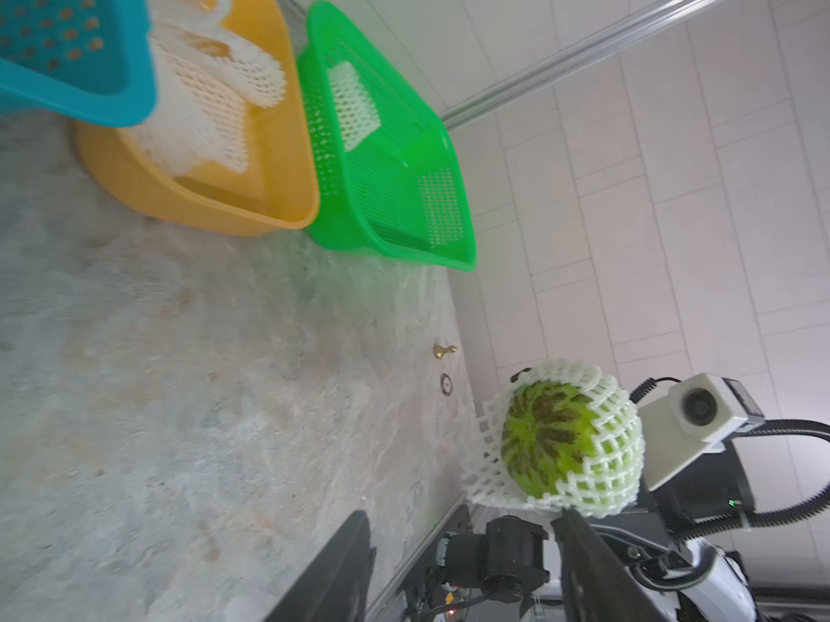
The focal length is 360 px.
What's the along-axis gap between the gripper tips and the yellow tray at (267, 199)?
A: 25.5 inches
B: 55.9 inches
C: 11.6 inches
C
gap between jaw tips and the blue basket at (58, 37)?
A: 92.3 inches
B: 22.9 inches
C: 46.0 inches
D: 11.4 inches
D
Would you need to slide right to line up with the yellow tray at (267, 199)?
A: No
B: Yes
A
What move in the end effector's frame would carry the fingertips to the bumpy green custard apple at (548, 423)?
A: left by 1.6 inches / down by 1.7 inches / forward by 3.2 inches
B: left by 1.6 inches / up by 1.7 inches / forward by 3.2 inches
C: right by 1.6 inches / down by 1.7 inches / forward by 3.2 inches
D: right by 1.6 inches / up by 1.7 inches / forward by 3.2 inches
C
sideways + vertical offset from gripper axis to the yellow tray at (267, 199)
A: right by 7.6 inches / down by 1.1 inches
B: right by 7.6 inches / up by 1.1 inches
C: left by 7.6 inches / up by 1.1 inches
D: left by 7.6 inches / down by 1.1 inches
C
